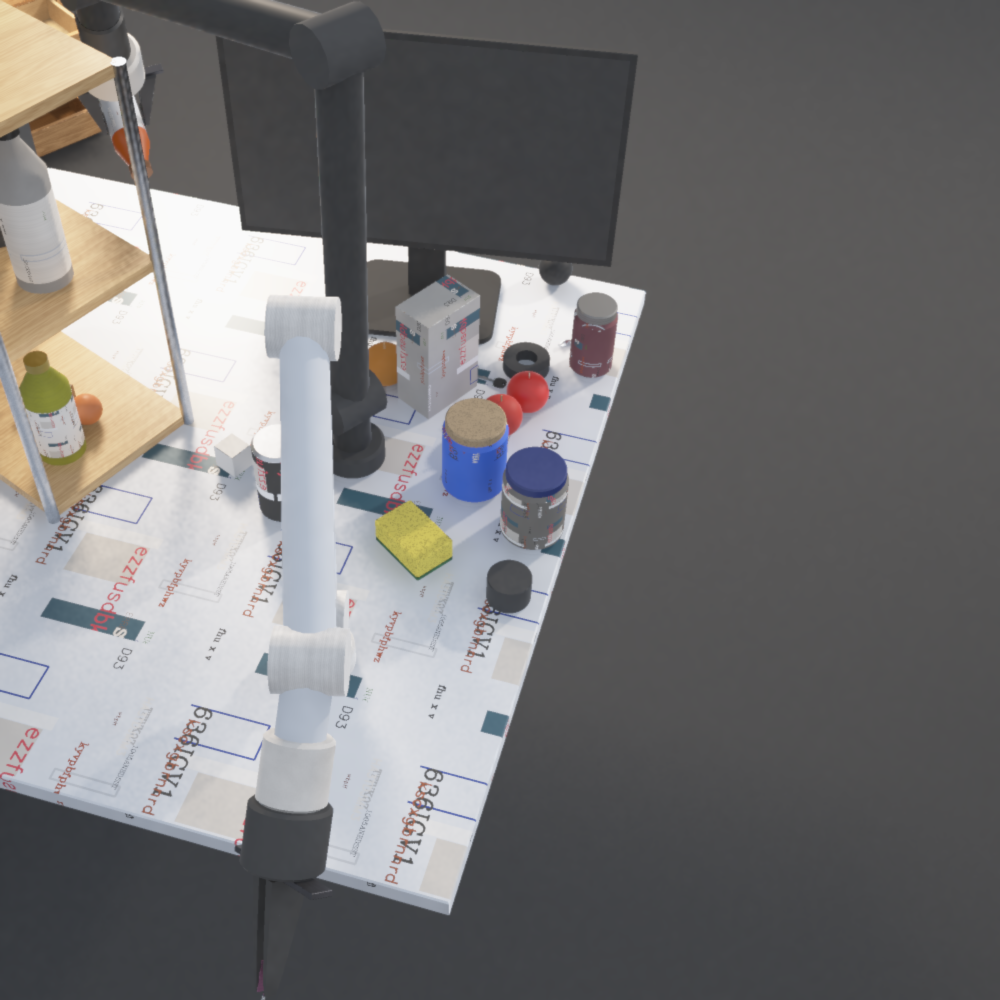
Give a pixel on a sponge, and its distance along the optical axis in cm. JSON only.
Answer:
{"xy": [414, 540], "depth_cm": 165.8}

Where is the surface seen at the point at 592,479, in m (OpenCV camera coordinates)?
(0.185, -0.041, 2.646)

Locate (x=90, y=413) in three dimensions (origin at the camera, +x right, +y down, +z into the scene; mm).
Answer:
(-550, -116, 1774)

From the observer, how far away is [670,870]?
2095 mm

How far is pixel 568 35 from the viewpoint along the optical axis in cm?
378.8

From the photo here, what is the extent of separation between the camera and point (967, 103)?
3629 mm

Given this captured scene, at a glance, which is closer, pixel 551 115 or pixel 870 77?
pixel 551 115

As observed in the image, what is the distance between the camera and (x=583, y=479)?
1.79 metres

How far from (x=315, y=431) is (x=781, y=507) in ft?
5.09

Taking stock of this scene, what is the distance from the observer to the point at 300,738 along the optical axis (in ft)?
3.88

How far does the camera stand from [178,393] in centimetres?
178.6

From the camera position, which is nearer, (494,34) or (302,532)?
(302,532)

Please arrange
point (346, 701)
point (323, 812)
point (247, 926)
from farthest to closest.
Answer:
point (247, 926), point (346, 701), point (323, 812)

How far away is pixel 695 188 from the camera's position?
3.32 metres

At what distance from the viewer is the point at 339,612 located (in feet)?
4.86

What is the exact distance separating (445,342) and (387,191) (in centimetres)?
25.7

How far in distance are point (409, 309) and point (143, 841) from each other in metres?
0.97

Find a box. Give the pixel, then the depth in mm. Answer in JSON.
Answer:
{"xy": [437, 345], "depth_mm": 1766}

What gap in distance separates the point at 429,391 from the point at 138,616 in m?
0.49
